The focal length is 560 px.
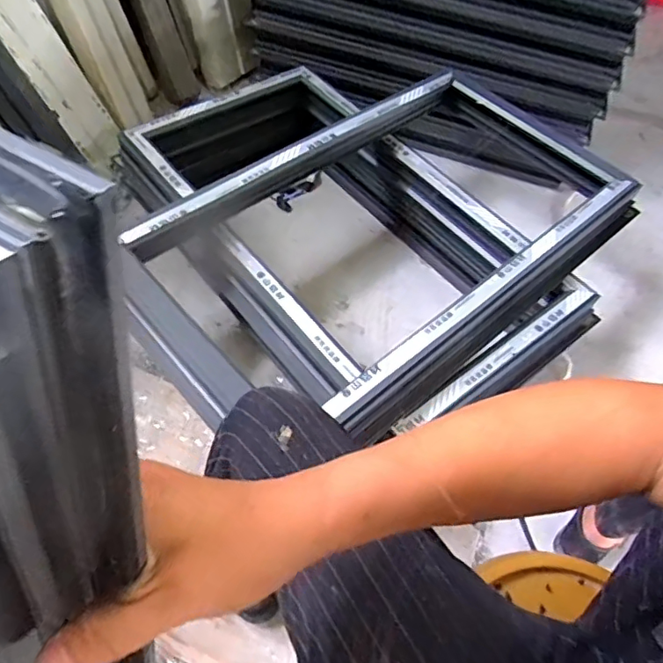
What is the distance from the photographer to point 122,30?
1391 millimetres

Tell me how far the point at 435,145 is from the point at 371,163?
312 millimetres

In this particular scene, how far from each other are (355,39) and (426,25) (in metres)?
0.19

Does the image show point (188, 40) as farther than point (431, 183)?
Yes

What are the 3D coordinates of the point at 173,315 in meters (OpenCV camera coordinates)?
(-0.225, -0.023, 0.795)

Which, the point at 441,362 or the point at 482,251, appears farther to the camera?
the point at 482,251

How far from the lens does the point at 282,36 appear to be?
146.0cm

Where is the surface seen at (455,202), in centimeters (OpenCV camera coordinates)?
(25.2, -26.1, 112.6)

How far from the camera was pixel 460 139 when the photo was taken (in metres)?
1.48

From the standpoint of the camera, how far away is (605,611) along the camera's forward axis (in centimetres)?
49.3

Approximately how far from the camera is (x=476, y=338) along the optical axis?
2.883ft

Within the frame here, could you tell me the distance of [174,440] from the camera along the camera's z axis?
3.307 ft

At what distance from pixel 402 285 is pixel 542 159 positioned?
389 mm

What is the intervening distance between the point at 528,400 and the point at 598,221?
833 mm

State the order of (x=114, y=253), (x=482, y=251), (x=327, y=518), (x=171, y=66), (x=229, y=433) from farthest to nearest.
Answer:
(x=171, y=66)
(x=482, y=251)
(x=114, y=253)
(x=229, y=433)
(x=327, y=518)

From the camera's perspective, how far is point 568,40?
120.8 cm

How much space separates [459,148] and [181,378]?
1.05 m

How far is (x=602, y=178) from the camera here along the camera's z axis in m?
1.08

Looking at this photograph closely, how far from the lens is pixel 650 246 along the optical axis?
136.4 cm

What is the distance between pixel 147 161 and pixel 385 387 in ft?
2.25

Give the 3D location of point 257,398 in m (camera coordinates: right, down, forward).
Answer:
(-0.069, 0.062, 0.516)

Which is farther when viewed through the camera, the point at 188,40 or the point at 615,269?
the point at 188,40

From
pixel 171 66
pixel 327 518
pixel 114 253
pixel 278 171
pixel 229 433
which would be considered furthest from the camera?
pixel 171 66
